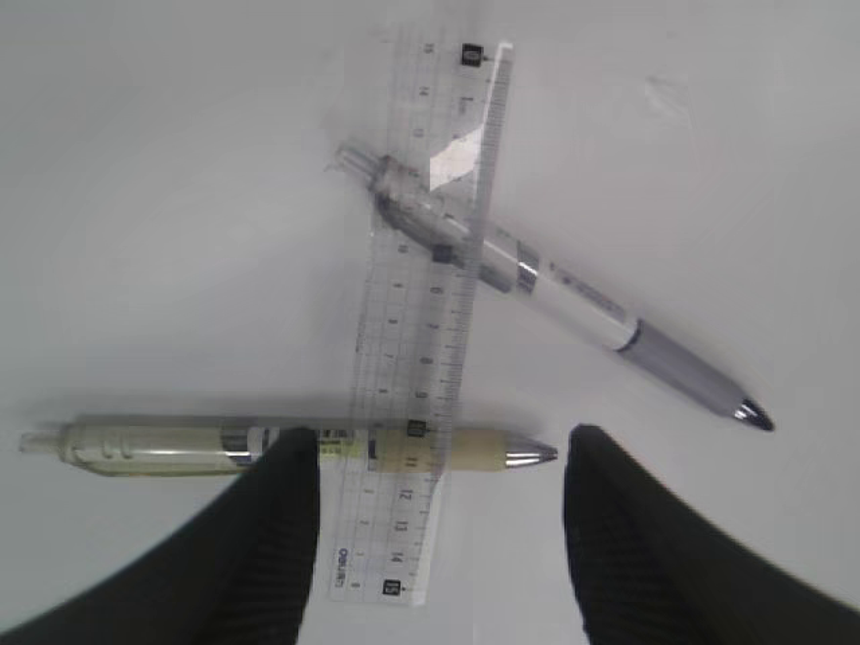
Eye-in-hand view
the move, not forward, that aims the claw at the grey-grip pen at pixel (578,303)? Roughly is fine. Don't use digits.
right: four centimetres and up: one centimetre

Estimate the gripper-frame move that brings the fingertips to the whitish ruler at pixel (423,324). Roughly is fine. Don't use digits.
left: zero centimetres, up: zero centimetres and forward: seven centimetres

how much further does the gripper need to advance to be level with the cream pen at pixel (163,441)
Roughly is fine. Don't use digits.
five centimetres

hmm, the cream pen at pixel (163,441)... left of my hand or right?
left

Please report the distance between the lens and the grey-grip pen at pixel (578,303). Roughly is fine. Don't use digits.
eighteen centimetres

